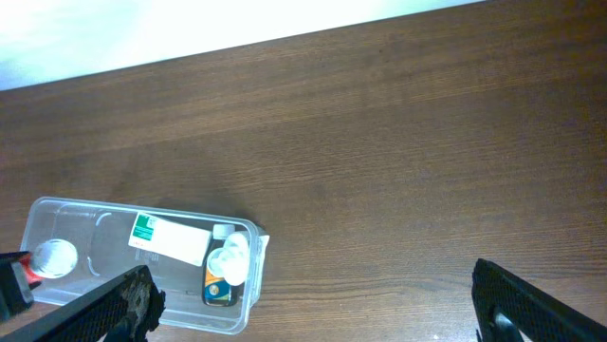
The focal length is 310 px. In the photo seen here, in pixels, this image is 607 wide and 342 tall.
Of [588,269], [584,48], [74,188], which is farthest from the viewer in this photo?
[74,188]

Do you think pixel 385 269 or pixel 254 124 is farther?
pixel 254 124

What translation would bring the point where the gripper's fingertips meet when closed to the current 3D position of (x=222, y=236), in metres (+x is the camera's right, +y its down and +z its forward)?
(-0.112, 0.060, 0.347)

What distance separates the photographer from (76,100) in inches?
21.96

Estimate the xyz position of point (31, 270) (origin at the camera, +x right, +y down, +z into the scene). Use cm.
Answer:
(-23.7, 8.8, 26.9)

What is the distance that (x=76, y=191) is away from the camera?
52.4cm

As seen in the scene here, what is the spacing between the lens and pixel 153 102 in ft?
1.755

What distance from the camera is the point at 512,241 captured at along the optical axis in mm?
419

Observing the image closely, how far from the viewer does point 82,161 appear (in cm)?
53.3

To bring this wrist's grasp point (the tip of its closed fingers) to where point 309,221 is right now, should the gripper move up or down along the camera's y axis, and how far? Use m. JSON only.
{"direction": "down", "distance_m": 0.043}

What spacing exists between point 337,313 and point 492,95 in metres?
0.394

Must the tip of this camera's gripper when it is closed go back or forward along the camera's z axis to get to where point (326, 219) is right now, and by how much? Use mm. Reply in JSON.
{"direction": "forward", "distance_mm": 363}

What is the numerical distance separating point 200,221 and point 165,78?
26.2cm

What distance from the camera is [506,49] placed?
0.468 m

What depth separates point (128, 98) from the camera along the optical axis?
54.4cm

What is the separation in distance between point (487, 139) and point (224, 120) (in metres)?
0.408

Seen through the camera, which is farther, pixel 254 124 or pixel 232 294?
pixel 254 124

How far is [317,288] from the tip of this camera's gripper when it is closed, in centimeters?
37.3

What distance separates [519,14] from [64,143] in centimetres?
79.0

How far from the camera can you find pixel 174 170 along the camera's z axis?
50.6 centimetres

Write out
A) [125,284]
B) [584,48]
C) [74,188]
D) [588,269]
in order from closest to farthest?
[125,284]
[588,269]
[584,48]
[74,188]

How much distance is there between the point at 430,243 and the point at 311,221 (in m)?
0.171

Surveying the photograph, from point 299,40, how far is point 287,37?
21 mm

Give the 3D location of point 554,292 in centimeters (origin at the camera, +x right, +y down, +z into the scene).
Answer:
(33.4, 16.1, 40.1)

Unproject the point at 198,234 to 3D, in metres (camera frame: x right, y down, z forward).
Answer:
(-0.149, 0.094, 0.449)

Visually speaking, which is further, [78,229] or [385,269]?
[78,229]

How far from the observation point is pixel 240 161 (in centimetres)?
49.3
